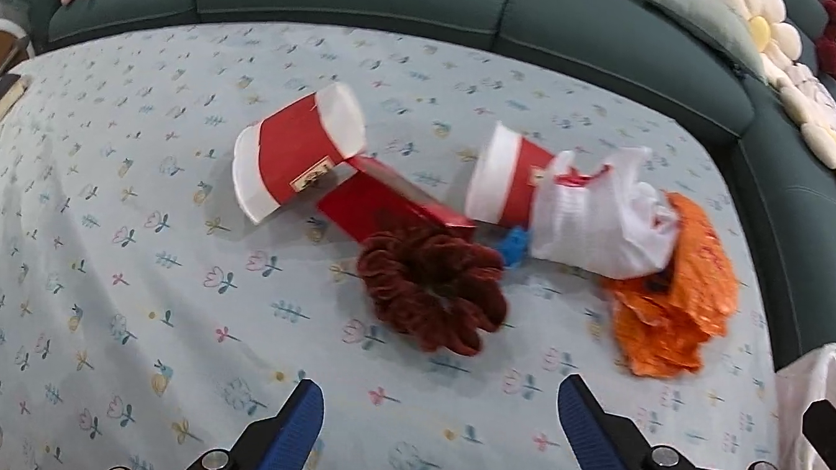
**what depth is the dark red frilly ball near [431, 285] at
In inches, please. Number only.**
8.5

**Looking at the picture, what's the actual width of the dark red frilly ball near [431, 285] in inches? Number only.**
2.9

**Measure the straight-line distance from the dark red frilly ball near [431, 285] to the white plastic bag near [607, 223]. In inches, please. Number only.**
4.6

